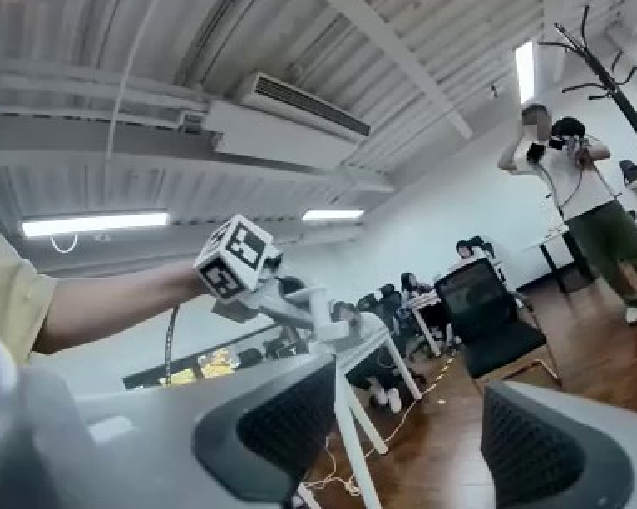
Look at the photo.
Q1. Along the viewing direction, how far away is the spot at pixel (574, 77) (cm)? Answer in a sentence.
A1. In this image, the depth of the spot at pixel (574, 77) is roughly 189.3 cm.

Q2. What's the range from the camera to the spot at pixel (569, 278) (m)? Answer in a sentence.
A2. Along the camera's viewing axis, the spot at pixel (569, 278) is 2.166 m out.

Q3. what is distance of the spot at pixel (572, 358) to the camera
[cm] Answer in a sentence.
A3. The spot at pixel (572, 358) is at a depth of 108.1 cm.

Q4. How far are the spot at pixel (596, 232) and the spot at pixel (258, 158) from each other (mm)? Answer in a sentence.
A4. A straight line from the spot at pixel (596, 232) to the spot at pixel (258, 158) would be 2898 mm long.

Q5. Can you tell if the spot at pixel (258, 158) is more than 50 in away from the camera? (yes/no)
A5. yes

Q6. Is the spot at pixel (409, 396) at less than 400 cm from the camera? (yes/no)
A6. yes

